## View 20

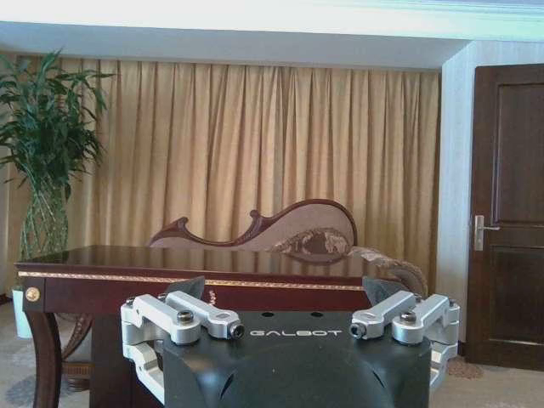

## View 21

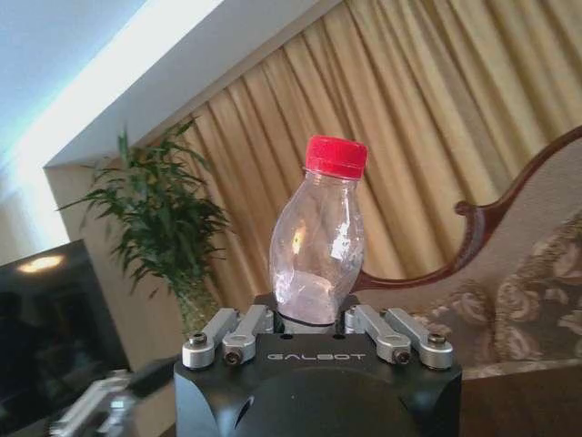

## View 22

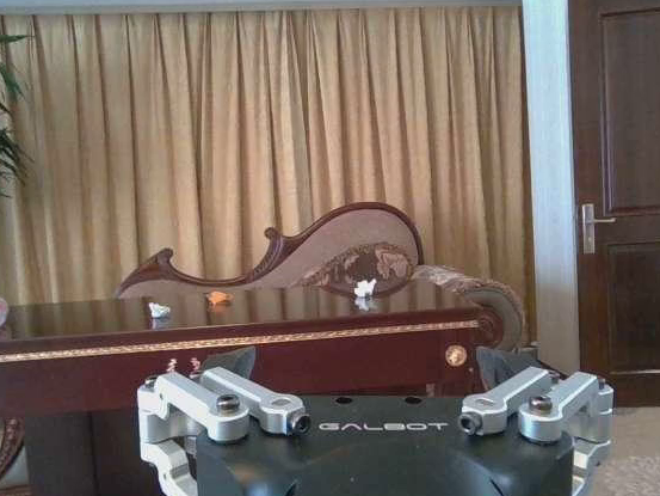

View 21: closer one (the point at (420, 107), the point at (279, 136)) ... point at (420, 107)
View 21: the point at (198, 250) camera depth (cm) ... 212
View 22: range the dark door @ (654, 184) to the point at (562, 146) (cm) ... 46
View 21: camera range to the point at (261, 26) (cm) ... 202
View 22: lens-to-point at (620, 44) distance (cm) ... 214
